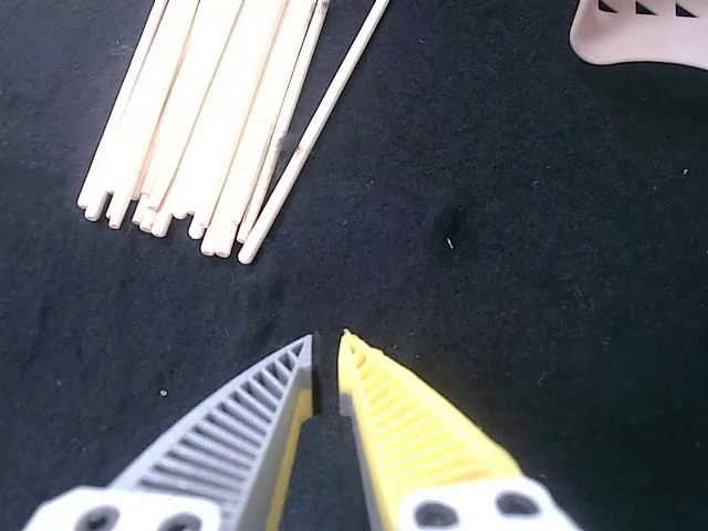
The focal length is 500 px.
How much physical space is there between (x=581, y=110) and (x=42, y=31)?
26.0cm

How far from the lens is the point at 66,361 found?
185 mm

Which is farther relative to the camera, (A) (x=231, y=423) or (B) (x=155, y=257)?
(B) (x=155, y=257)

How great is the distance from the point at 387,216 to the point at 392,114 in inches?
1.84

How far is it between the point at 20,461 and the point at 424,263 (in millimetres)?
156

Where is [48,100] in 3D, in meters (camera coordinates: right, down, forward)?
(-0.138, -0.075, 0.237)

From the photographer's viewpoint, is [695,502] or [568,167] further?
[568,167]

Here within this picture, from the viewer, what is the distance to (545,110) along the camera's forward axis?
197 mm

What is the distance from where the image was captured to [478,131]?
197 mm

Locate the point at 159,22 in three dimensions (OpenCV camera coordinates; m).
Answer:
(-0.089, -0.115, 0.245)

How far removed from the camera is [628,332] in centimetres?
16.1

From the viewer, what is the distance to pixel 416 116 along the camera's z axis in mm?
204

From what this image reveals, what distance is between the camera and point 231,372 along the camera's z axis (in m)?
0.174

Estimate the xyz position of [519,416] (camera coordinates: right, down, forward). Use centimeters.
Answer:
(5.5, 4.9, 15.6)

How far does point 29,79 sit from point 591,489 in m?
0.290

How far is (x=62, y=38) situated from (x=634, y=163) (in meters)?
0.267

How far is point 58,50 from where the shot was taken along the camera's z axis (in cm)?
25.0

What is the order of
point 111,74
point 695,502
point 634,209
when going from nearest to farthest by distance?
point 695,502, point 634,209, point 111,74

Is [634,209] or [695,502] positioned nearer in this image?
[695,502]

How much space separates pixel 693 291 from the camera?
0.537ft

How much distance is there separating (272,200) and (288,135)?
0.031 m

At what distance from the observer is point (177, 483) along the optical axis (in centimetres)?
7.7

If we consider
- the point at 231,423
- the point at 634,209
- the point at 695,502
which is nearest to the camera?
the point at 231,423
